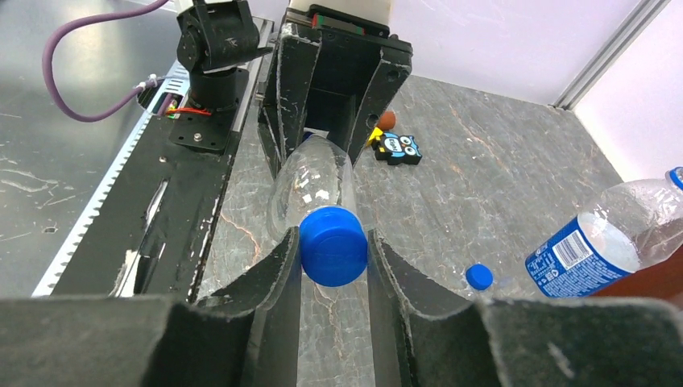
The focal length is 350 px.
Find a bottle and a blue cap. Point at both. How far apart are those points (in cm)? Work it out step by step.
Bottle: at (622, 235), depth ~ 28.2 cm
Blue cap: at (333, 239), depth ~ 13.9 cm
Offset in the image plane ~ 23.4 cm
Depth offset = 28.2 - 13.9 = 14.3 cm
Distance = sqrt(offset in the image plane**2 + depth offset**2) = sqrt(23.4**2 + 14.3**2) = 27.4 cm
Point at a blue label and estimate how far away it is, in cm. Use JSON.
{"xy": [570, 272], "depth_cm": 32.3}
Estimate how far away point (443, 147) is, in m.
0.59
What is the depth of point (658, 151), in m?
0.64
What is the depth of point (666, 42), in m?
0.65
